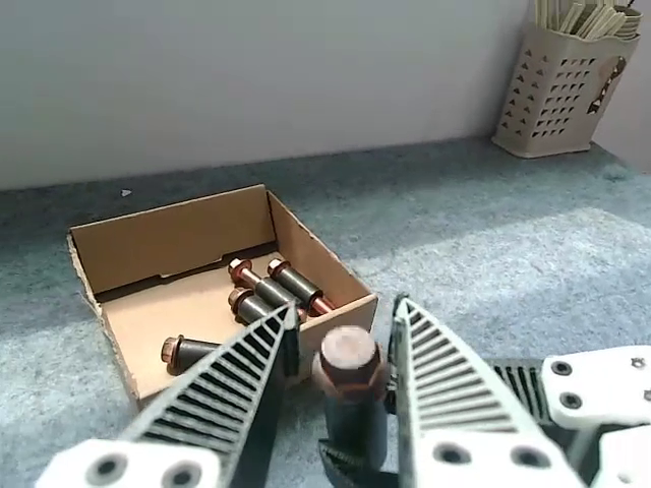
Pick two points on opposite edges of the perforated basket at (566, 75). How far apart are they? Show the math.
Actual size ≈ 14.9 cm
Edges: (545, 154), (581, 39)
Apparent size = √((581 − 545)² + (154 − 39)²) = 121 px
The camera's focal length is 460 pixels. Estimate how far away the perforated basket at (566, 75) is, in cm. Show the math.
Distance = focal length × actual size / apparent size = 460 × 14.9 / 121 = 56.6 cm
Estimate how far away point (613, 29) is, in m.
0.561
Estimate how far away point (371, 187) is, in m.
0.512
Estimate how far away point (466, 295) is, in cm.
38.3
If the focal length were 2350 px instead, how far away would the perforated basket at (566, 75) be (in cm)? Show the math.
Distance = focal length × actual size / apparent size = 2350 × 14.9 / 121 = 289.4 cm
